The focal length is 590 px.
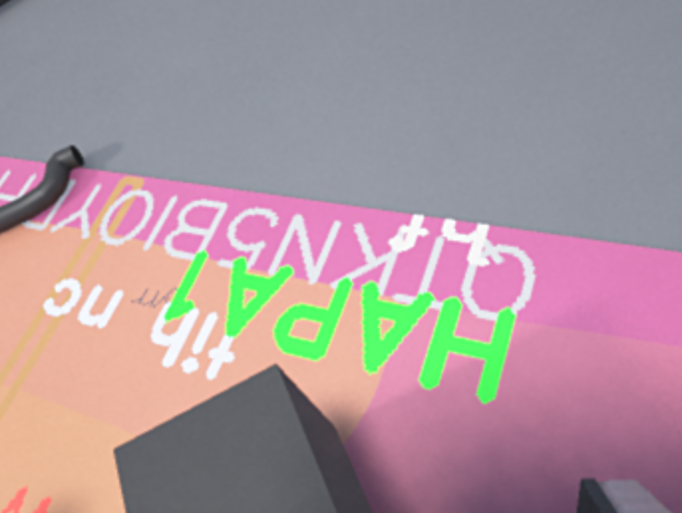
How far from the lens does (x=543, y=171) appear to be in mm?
114

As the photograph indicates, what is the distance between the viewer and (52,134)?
0.16 m

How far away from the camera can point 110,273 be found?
129mm

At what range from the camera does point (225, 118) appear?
148 millimetres

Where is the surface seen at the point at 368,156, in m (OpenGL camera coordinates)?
(0.006, 0.021, -0.128)

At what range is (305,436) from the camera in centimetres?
6.7

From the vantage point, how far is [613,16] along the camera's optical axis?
0.431 ft

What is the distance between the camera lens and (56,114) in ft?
0.55

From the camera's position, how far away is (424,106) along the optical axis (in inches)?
5.20

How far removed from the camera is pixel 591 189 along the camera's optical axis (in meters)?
0.11
